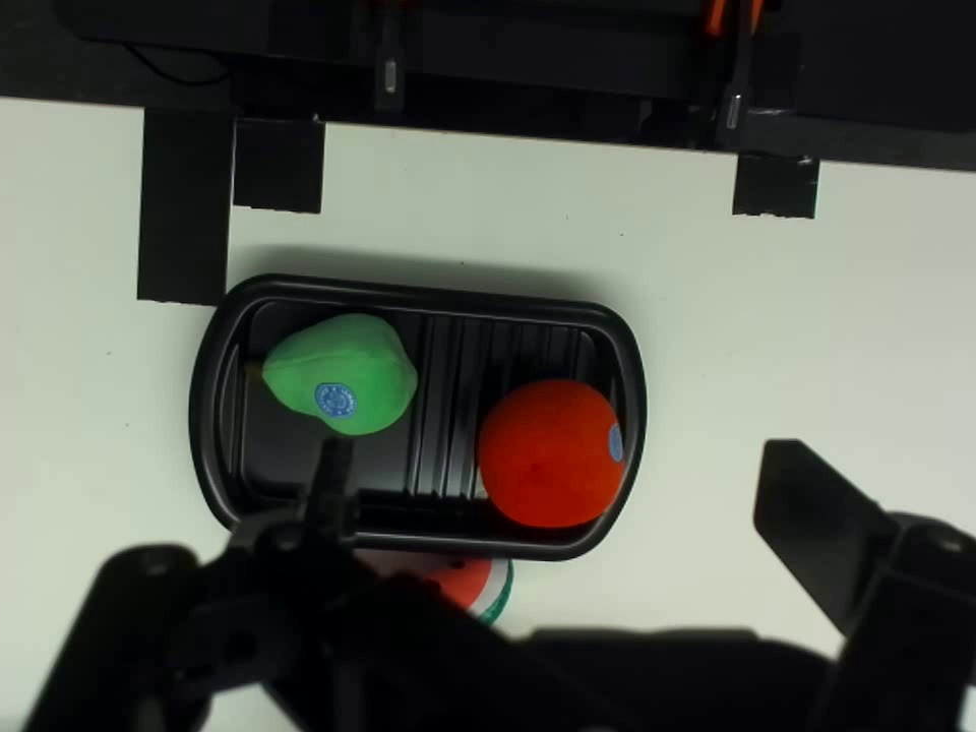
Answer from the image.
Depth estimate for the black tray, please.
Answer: 43.9 cm
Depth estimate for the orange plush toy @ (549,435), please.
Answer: 37.9 cm
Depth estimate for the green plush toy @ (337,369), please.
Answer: 38.2 cm
